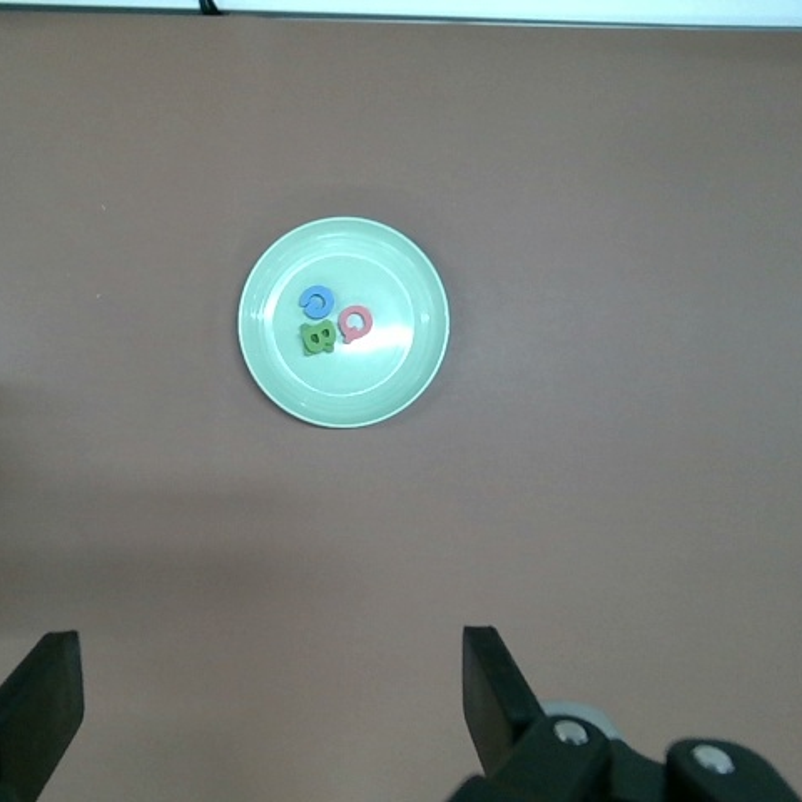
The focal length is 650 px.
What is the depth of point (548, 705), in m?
0.628
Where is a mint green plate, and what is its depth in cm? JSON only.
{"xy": [395, 360], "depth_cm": 62.3}
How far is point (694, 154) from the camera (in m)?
0.625
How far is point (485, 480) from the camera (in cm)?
62.9
